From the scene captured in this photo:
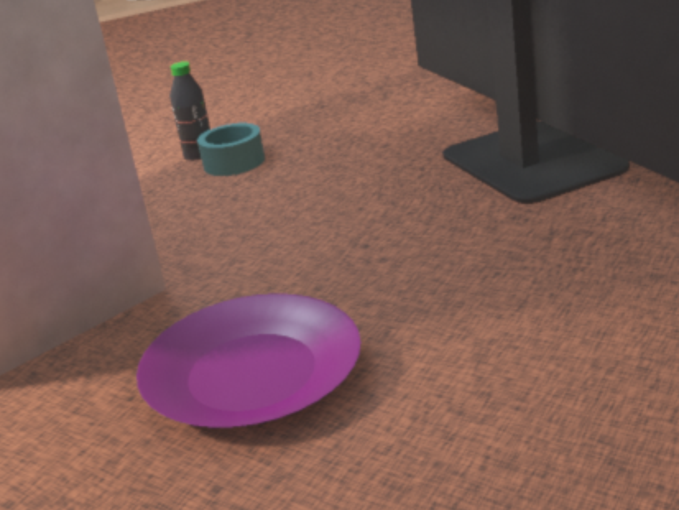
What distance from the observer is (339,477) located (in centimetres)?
81.3

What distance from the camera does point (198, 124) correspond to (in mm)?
1475

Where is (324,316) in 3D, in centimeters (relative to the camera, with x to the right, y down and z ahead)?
(-1.6, 6.5, 100.4)

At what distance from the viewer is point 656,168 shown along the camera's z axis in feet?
3.50

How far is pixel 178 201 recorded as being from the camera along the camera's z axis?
4.487 feet

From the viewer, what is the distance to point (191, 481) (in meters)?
0.83

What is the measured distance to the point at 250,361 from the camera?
0.97 metres

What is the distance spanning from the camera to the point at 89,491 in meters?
0.84

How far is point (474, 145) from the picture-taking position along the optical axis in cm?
136.8

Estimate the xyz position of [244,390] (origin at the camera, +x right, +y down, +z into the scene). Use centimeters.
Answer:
(-9.4, 13.2, 93.2)

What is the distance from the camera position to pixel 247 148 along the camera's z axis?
1.42 metres
